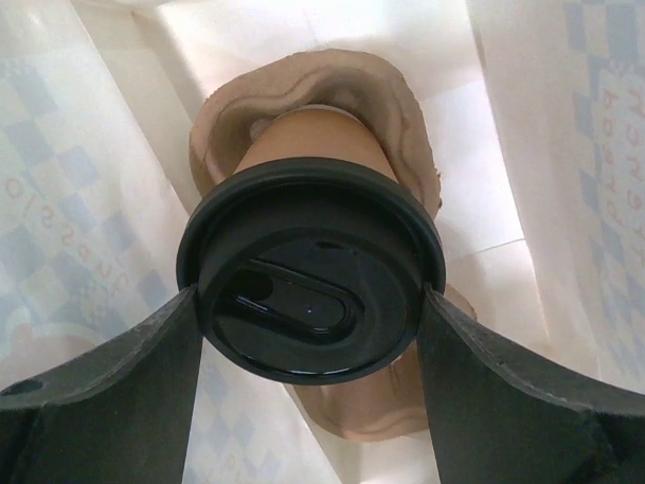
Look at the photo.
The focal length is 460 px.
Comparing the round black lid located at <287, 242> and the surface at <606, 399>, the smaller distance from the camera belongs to the surface at <606, 399>.
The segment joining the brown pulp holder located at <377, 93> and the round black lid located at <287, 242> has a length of 135 millimetres.
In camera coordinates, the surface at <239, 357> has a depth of 151 millimetres.
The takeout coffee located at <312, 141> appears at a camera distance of 164 millimetres.
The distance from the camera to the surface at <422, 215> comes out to 136 millimetres.
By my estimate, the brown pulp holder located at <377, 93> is 233 millimetres from the camera.
